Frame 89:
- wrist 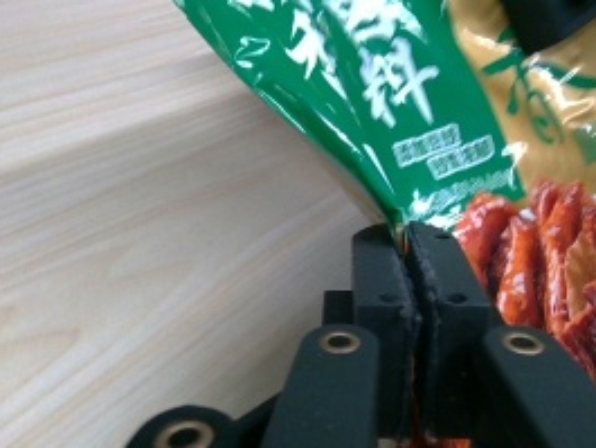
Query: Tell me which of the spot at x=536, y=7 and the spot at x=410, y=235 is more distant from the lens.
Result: The spot at x=536, y=7
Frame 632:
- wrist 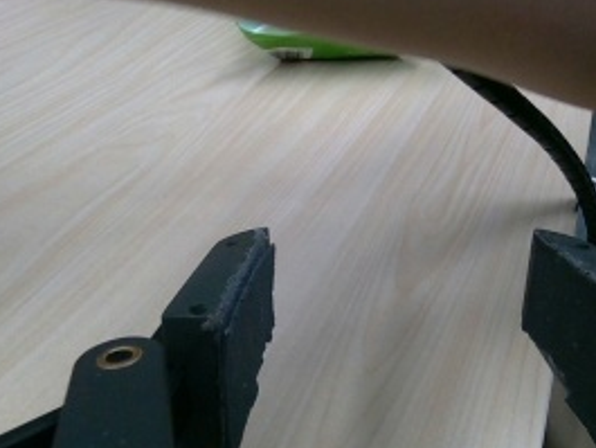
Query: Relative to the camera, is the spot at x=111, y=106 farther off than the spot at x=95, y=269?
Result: Yes
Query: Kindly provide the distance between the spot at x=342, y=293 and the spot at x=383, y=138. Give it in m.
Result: Around 0.124m
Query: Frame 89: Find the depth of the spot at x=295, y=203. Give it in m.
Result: Around 0.208m
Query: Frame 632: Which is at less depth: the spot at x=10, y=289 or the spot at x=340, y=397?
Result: The spot at x=340, y=397
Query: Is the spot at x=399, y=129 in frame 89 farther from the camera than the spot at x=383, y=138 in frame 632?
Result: No
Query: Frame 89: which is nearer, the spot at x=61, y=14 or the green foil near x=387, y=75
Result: The green foil near x=387, y=75
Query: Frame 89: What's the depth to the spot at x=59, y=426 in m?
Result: Around 0.138m
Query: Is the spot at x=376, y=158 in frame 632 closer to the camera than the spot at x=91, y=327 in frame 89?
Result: No
